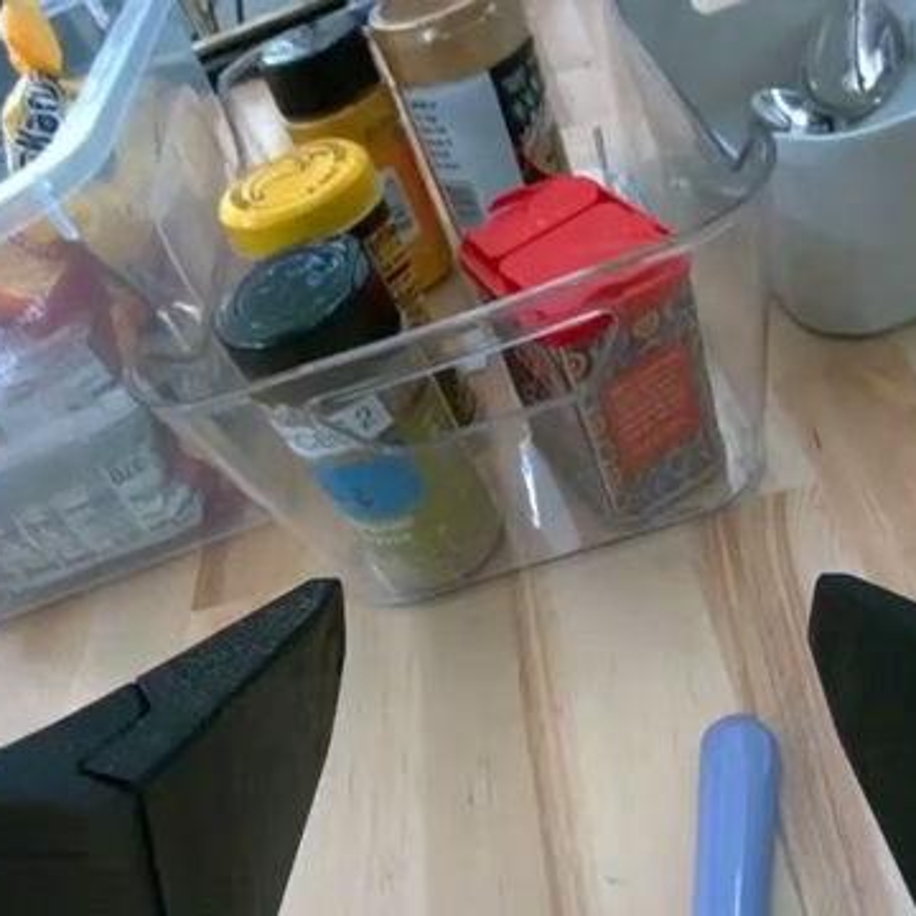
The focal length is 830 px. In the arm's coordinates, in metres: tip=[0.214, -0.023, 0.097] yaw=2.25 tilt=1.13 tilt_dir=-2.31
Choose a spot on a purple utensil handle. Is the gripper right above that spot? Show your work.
Purple utensil handle: at (739, 790)
Going straight down, the gripper lands at: (694, 865)
Error right in the picture: about 0.013 m
Error up in the picture: about 0.015 m
Picture right, in the arm's axes = (cos(yaw), sin(yaw)) = (cos(2.25), sin(2.25)) = (-0.628, 0.778)
Picture up, in the arm's axes = (-sin(yaw), cos(yaw)) = (-0.778, -0.628)
Move = error right * picture right + error up * picture up = 0.013 * (-0.628, 0.778) + 0.015 * (-0.778, -0.628) = (-0.020, 0.001) m
New position = tip + move = (0.214, -0.023) + (-0.020, 0.001) = (0.194, -0.022) m
Distance to move = sqrt((-0.020)^2 + 0.001^2) = 0.02002 m
Lined up (within 0.02 m)? 0.02002 >= 0.02, so no
